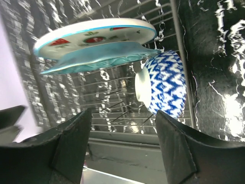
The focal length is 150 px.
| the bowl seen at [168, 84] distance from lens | 8 in |
